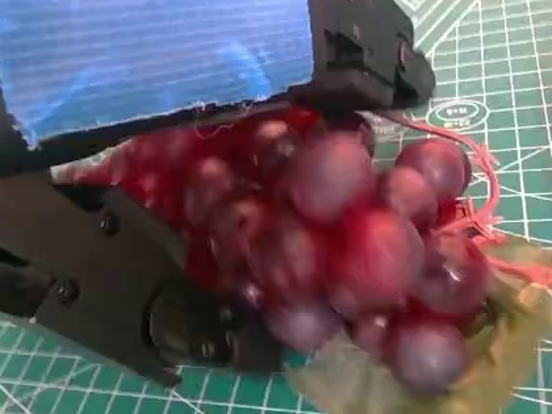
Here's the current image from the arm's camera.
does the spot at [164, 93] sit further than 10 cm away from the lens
No
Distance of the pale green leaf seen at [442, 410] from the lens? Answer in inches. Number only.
4.3
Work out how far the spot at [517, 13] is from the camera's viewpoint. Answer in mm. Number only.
209
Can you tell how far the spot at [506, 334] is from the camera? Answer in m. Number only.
0.112
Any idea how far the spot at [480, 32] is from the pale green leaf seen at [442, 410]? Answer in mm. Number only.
162
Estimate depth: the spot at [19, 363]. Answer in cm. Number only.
17.5
